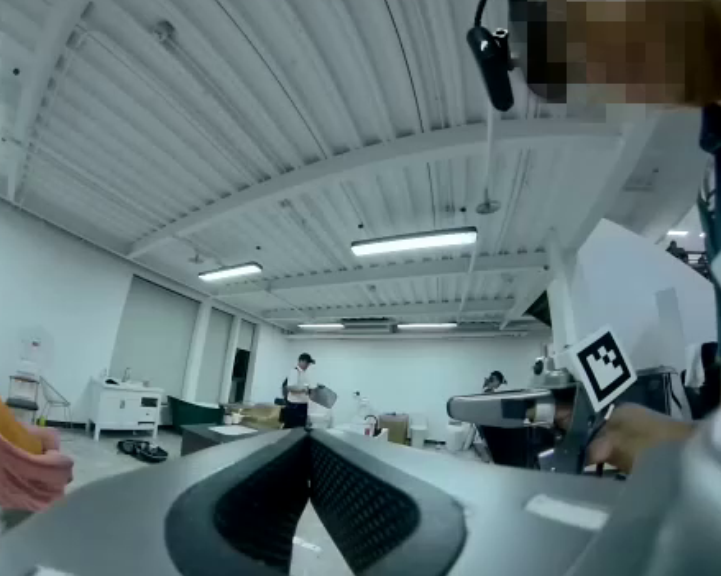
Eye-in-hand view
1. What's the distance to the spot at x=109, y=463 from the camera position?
approx. 4.5 feet
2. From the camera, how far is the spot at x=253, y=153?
approx. 5.8 feet
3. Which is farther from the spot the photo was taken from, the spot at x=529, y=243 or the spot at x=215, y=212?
the spot at x=529, y=243
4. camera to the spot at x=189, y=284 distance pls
approx. 12.9 feet
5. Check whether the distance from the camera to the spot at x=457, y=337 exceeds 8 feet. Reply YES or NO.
YES
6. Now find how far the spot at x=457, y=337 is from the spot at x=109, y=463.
approx. 21.1 feet
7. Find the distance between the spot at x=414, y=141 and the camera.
approx. 5.4 feet
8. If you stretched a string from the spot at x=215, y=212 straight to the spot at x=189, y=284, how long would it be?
approx. 8.6 feet
